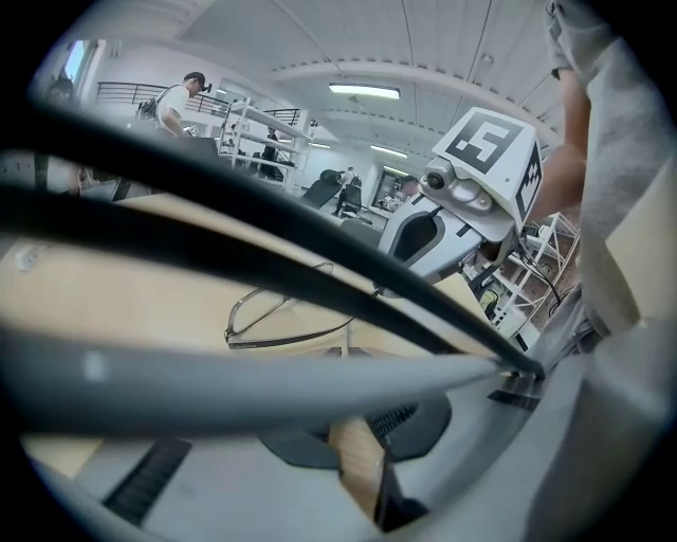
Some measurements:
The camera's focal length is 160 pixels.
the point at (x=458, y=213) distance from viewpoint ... 11.3 cm
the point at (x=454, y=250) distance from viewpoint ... 11.1 cm
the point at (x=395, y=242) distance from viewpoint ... 15.5 cm
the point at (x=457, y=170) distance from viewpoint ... 10.1 cm
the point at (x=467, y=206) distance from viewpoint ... 10.5 cm
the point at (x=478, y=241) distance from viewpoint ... 10.0 cm
